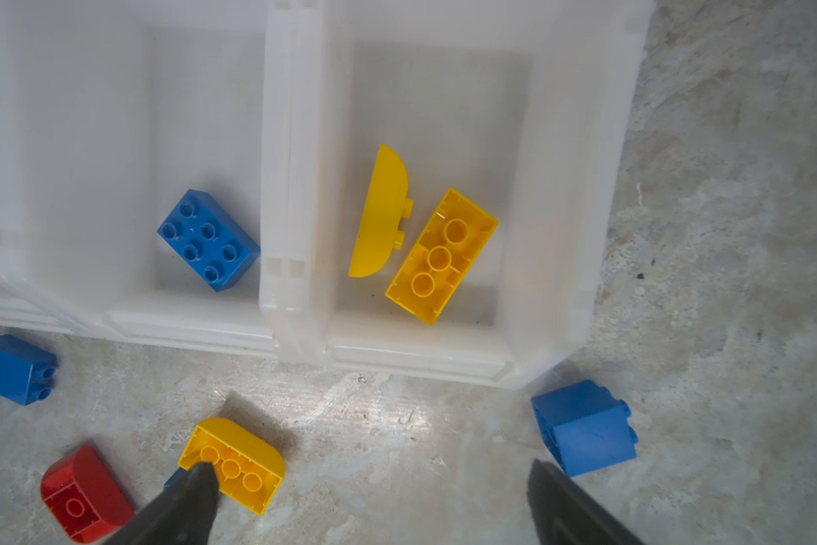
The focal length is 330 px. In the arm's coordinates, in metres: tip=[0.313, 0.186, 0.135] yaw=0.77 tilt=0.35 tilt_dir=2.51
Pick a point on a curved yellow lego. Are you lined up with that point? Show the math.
Curved yellow lego: at (389, 206)
Where the gripper would land: (392, 372)
Offset right in the image: about -0.003 m
Offset up in the image: about 0.082 m
Image right, in the arm's axes = (cos(yaw), sin(yaw)) = (cos(0.77), sin(0.77)) = (0.718, 0.696)
Image up, in the arm's axes = (-sin(yaw), cos(yaw)) = (-0.696, 0.718)
Move = offset right * image right + offset up * image up = -0.003 * (0.718, 0.696) + 0.082 * (-0.696, 0.718) = (-0.059, 0.057) m
Target = tip + move = (0.313, 0.186) + (-0.059, 0.057) = (0.254, 0.243) m
Distance to move = sqrt((-0.059)^2 + 0.057^2) = 0.082 m
Lined up (within 0.02 m)? 0.082 >= 0.02, so no
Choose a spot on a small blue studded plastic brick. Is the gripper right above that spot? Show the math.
Small blue studded plastic brick: at (14, 373)
Where the gripper would land: (392, 372)
Offset right in the image: about -0.254 m
Offset up in the image: about -0.017 m
Image right, in the arm's axes = (cos(yaw), sin(yaw)) = (cos(0.77), sin(0.77)) = (0.718, 0.696)
Image up, in the arm's axes = (-sin(yaw), cos(yaw)) = (-0.696, 0.718)
Move = offset right * image right + offset up * image up = -0.254 * (0.718, 0.696) + (-0.017) * (-0.696, 0.718) = (-0.171, -0.189) m
Target = tip + move = (0.313, 0.186) + (-0.171, -0.189) = (0.142, -0.003) m
Distance to move = sqrt((-0.171)^2 + (-0.189)^2) = 0.255 m
Lined up (within 0.02 m)? 0.255 >= 0.02, so no
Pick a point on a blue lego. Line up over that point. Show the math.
Blue lego: at (200, 230)
Where the gripper would land: (392, 372)
Offset right in the image: about -0.110 m
Offset up in the image: about 0.070 m
Image right, in the arm's axes = (cos(yaw), sin(yaw)) = (cos(0.77), sin(0.77)) = (0.718, 0.696)
Image up, in the arm's axes = (-sin(yaw), cos(yaw)) = (-0.696, 0.718)
Move = offset right * image right + offset up * image up = -0.110 * (0.718, 0.696) + 0.070 * (-0.696, 0.718) = (-0.128, -0.026) m
Target = tip + move = (0.313, 0.186) + (-0.128, -0.026) = (0.185, 0.160) m
Distance to move = sqrt((-0.128)^2 + (-0.026)^2) = 0.131 m
Lined up before moving (within 0.02 m)? 0.131 >= 0.02, so no
